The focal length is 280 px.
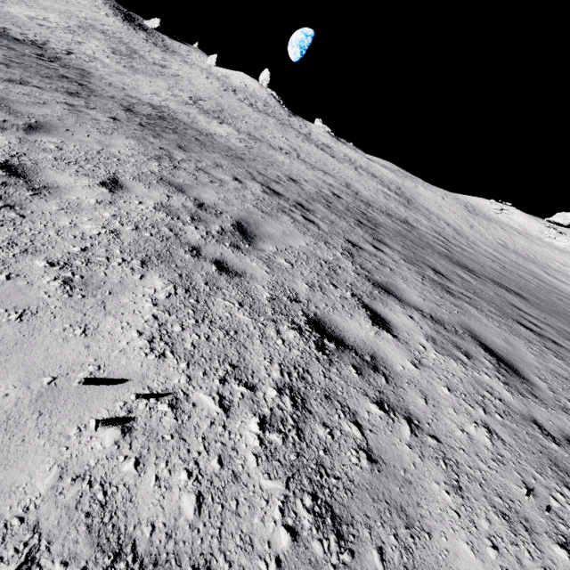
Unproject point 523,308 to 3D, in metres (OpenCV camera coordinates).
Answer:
(6.97, 0.69, 8.34)

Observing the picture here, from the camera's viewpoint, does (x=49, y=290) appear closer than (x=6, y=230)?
Yes

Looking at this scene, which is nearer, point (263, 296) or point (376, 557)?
point (376, 557)

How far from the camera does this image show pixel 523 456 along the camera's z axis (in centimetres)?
243

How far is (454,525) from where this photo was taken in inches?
66.5

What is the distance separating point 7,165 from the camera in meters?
3.44

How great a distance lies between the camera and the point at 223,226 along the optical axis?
4.30 metres

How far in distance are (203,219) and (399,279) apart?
3.74 meters

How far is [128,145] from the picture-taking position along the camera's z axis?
6.23 meters

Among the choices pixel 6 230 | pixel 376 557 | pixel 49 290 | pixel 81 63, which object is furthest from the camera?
pixel 81 63

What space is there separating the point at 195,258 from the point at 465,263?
44.4 ft

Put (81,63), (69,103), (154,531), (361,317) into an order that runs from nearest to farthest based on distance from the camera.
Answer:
(154,531), (361,317), (69,103), (81,63)

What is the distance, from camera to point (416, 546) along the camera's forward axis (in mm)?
1513

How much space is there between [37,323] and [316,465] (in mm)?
1930

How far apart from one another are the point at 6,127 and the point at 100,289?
4.41m

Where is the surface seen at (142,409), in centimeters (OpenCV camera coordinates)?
(-79, 69, 158)

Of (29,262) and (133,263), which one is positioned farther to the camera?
(133,263)

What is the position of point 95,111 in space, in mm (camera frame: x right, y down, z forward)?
(-5354, -4900, 8062)

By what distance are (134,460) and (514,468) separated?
2.76m

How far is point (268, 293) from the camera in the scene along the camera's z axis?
315cm

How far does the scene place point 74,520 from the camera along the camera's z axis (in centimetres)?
112

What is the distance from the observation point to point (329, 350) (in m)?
2.69

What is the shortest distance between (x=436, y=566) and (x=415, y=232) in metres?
16.2
